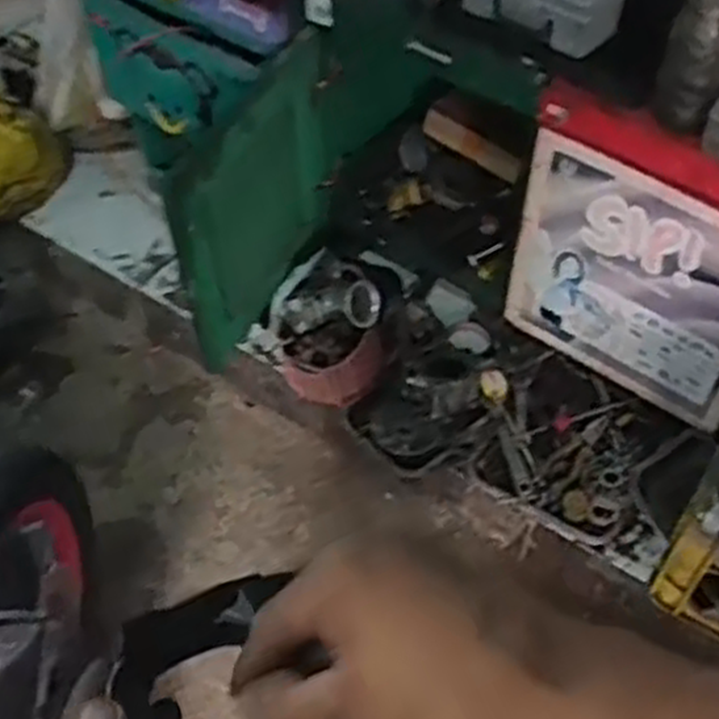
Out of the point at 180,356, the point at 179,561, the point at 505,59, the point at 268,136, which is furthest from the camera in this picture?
the point at 180,356

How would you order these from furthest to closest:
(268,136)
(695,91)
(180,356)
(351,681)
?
(180,356) > (268,136) > (695,91) > (351,681)

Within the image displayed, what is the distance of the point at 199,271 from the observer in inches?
54.29

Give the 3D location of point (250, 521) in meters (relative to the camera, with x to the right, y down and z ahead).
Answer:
(-0.181, 0.269, 1.547)

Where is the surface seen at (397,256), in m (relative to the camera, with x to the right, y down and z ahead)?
(0.070, -0.183, 1.704)

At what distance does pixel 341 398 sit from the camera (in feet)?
4.926

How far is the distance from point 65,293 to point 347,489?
0.698m

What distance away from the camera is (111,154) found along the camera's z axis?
5.942 ft

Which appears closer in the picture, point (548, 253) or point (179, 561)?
point (548, 253)

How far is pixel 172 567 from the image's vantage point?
155.4cm

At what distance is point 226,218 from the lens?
1371 millimetres

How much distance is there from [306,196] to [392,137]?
0.199 m

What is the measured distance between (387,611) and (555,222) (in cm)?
112.4

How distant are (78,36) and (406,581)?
1566 millimetres

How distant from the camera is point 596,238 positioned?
1312mm

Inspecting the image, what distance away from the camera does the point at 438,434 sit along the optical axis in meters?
1.473

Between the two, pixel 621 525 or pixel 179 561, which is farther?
pixel 179 561

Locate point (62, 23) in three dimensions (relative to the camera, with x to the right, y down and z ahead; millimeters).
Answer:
(-509, -575, 1689)

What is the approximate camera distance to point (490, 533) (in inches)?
59.21

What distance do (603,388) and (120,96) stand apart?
93.8cm

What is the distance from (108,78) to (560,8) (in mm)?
809

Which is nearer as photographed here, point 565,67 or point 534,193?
point 565,67

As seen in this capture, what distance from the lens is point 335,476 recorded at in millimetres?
1599
